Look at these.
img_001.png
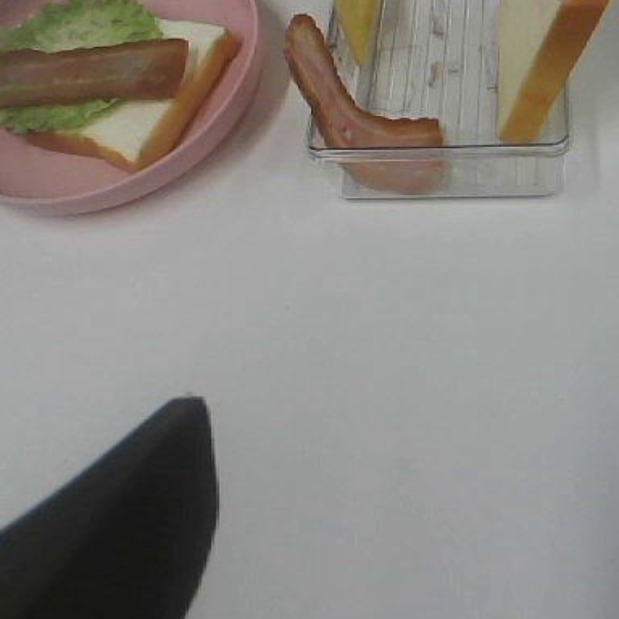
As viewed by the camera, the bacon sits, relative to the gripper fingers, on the left.
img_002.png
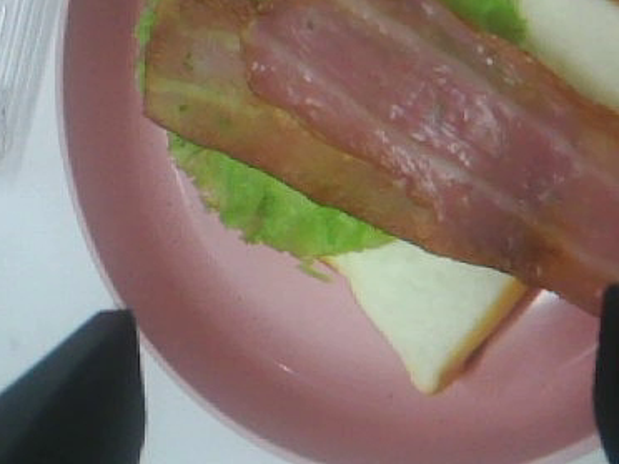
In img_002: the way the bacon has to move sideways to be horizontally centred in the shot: left.
